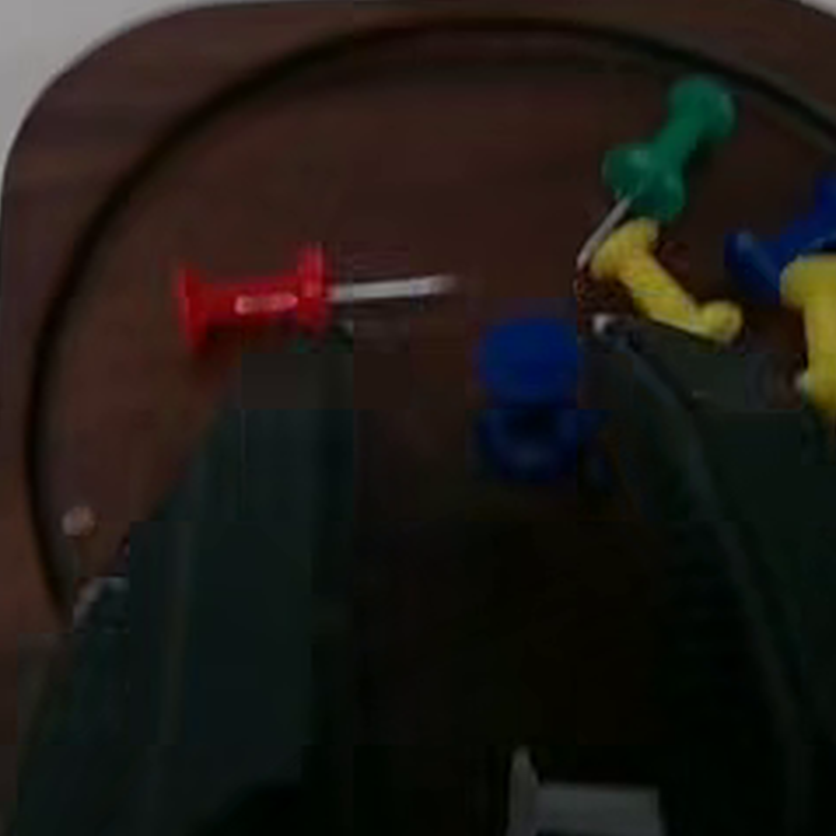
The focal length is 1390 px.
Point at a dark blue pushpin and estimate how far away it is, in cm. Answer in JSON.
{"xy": [536, 435], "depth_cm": 11.7}
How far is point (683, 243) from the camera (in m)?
0.14
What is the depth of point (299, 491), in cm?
7.3
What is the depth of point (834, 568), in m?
0.07
